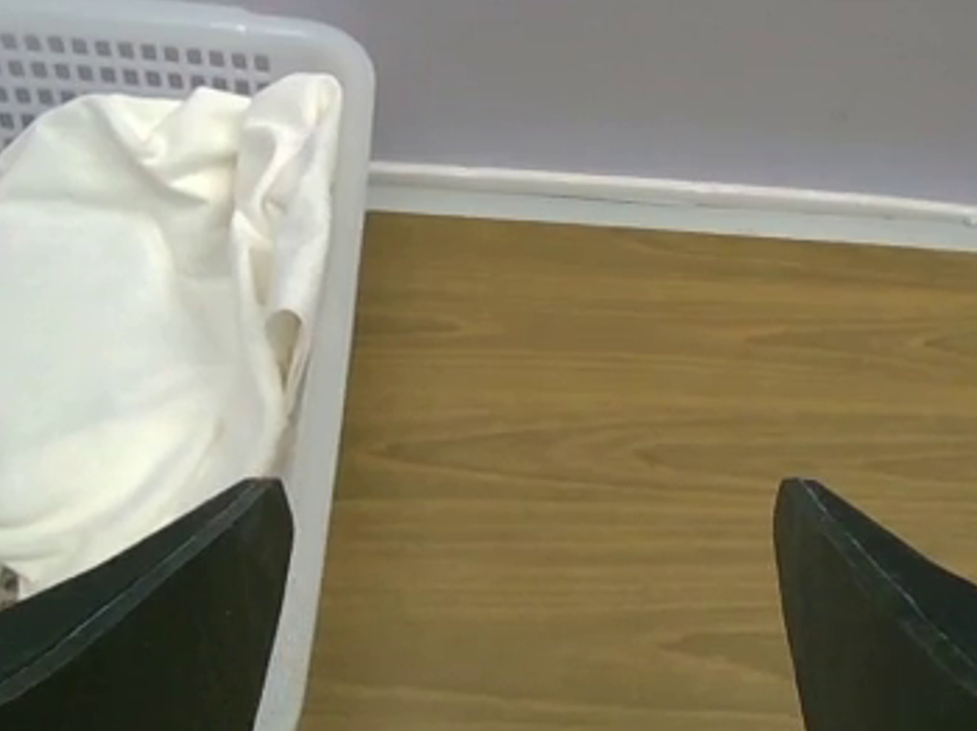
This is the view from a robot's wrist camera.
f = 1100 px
Q: What's the sideways correction so the jaws line up with the white cloth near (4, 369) in centimeters? Just the number. Positive means right.
A: -23.7
Q: Advance the TCP 10 cm along its approach direction: would it remain short of the white cloth? True or false?
A: true
